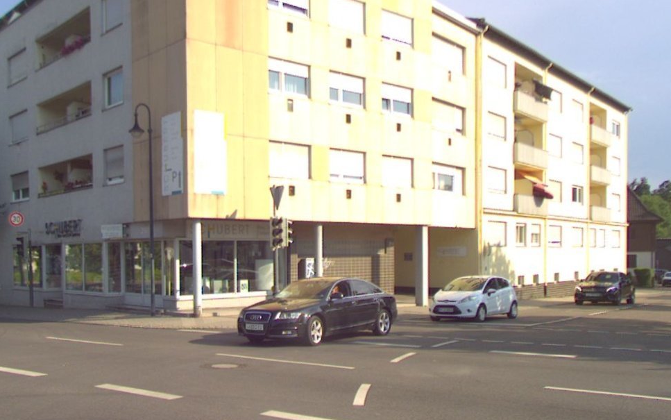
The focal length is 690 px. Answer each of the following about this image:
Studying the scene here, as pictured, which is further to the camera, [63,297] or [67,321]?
[63,297]

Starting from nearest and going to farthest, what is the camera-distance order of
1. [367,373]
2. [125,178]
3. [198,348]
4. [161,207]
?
[367,373], [198,348], [161,207], [125,178]

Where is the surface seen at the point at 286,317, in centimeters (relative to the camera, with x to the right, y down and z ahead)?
(-105, 219, 1444)

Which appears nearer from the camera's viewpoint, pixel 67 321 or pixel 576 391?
pixel 576 391

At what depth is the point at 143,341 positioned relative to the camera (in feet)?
50.2

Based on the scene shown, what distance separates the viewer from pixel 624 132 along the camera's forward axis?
5711cm

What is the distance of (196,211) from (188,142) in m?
2.07

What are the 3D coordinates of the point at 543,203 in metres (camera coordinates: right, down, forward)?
(11.58, -0.27, 41.14)

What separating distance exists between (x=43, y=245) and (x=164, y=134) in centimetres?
1104

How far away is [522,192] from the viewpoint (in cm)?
4031

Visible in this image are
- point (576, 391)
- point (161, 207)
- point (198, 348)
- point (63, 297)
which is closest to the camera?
point (576, 391)

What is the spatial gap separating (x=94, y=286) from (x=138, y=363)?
19.0 meters

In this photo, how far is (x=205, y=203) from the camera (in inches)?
844

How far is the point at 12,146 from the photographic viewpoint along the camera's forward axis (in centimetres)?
3183

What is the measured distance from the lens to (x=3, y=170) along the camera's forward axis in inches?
1287

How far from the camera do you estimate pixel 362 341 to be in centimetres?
1550

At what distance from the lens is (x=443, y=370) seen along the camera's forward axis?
10.8 m

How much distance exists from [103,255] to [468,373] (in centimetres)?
1819

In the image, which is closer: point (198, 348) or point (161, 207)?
point (198, 348)

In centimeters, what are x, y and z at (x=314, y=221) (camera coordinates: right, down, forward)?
(-79, 44, 2541)

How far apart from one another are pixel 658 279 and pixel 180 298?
202 ft

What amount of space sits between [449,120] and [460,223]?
4619mm

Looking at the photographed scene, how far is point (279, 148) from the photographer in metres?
23.9
